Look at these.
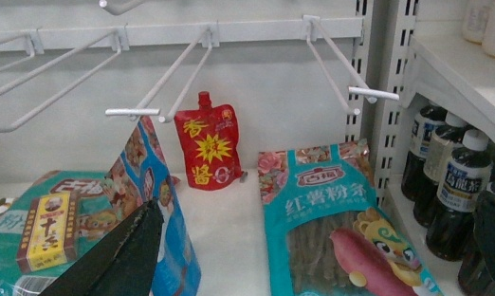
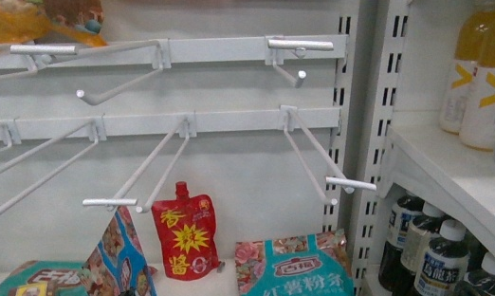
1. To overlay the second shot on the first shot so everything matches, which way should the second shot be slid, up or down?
up
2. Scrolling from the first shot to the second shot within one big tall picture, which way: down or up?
up
